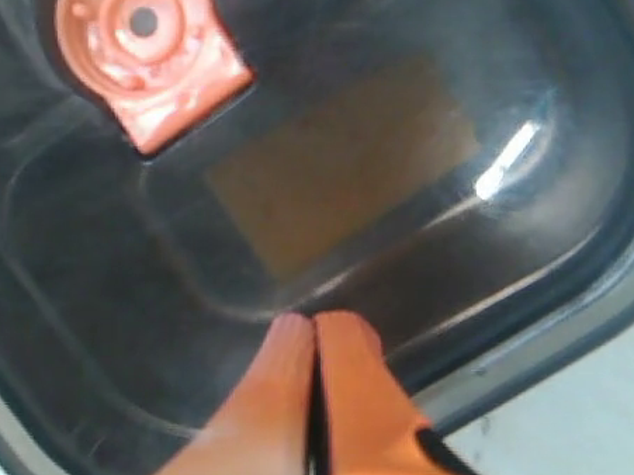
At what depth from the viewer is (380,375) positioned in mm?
95

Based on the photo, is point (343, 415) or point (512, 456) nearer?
point (343, 415)

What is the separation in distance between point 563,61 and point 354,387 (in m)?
0.12

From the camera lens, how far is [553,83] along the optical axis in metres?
0.18

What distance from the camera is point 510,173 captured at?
0.19 m

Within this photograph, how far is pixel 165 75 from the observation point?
123mm

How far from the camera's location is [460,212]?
19.0 centimetres

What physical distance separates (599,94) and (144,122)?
0.388 ft

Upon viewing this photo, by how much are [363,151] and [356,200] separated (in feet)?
0.04

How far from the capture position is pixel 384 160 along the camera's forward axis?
0.19 meters

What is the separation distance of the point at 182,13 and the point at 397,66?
7.8 centimetres

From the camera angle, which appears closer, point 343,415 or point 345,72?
point 343,415

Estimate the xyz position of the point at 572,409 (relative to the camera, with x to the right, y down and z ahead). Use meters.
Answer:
(0.072, 0.048, 0.201)

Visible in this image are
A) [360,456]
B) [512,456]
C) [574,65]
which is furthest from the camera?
[512,456]

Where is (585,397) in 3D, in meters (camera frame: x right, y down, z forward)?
(0.075, 0.044, 0.199)

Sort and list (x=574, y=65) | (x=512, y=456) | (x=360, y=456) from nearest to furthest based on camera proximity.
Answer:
(x=360, y=456) → (x=574, y=65) → (x=512, y=456)

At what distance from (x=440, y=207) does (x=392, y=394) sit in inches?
4.20

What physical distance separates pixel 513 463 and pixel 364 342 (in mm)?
125

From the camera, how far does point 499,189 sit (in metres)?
0.19

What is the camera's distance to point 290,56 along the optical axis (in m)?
0.19

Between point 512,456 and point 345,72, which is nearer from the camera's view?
point 345,72

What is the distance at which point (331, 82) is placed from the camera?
0.610 feet

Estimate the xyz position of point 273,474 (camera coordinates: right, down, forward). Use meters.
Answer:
(-0.004, 0.024, 0.073)
